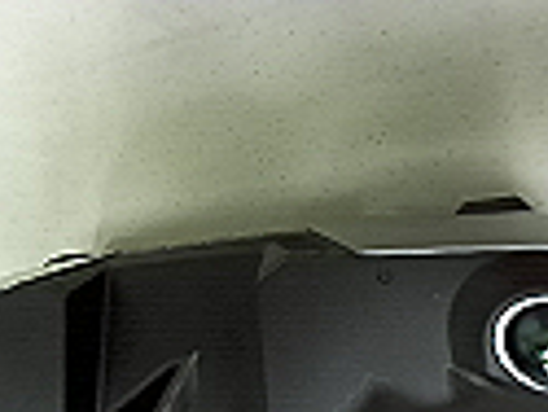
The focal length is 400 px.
Query: distance from the surface at (274, 129) to the surface at (493, 361)? Reply in plain English.
Result: ~434 mm
Query: Distance of the surface at (274, 129) from the lens? Reply in plain English.
Result: That's 593 mm.
Query: which one is more distant the surface at (238, 107) or the surface at (366, 269)
Reply in plain English.
Result: The more distant is the surface at (238, 107).
Query: Depth-wise, which is further back, the surface at (348, 76) or the surface at (401, 392)? Reply in plain English.
Result: The more distant is the surface at (348, 76).
Query: What's the length of the vector from the surface at (238, 107) to the surface at (366, 269)? Reply in plain English.
Result: They're about 411 mm apart.
